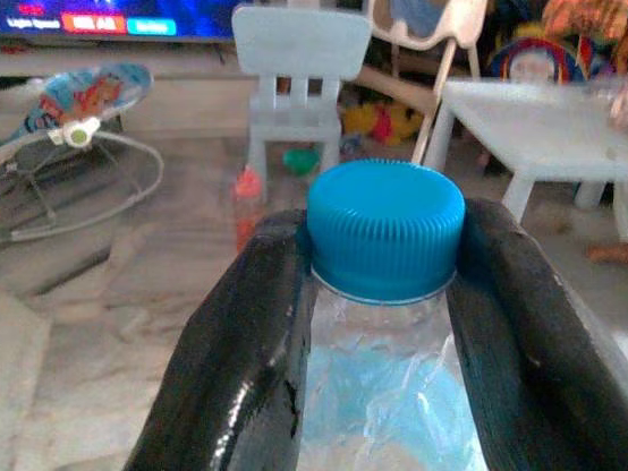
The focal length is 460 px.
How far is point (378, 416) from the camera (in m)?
0.102
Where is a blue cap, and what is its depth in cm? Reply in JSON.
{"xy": [384, 219], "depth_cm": 7.7}
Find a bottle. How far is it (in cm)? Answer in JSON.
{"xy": [248, 205], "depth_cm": 119.0}
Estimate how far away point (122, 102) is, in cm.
132.2
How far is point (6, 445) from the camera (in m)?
0.841
